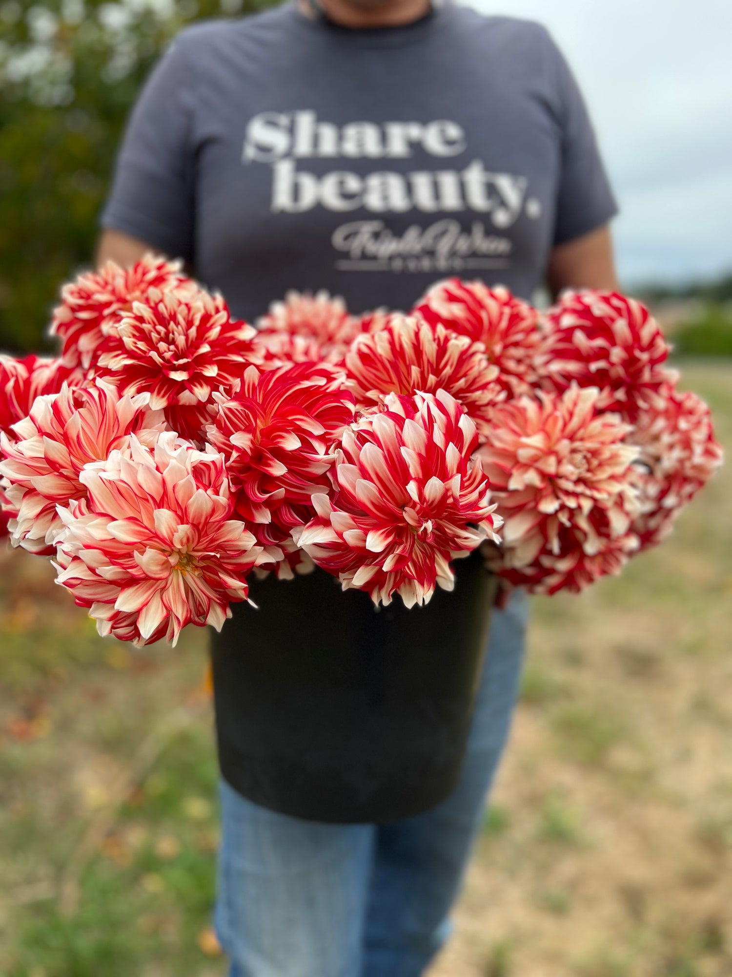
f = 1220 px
the dahlia flower head at 402,501 how wide
about 146 millimeters
Depth estimate for the t-shirt sleeve at 157,163, please.
about 1326 millimeters
Could a parallel gripper set to 500 millimeters close around the black bucket at 348,695? Reply YES or NO.
YES
Is it the black bucket at 348,695 or the dahlia flower head at 402,501 that's closer to the camera?
the dahlia flower head
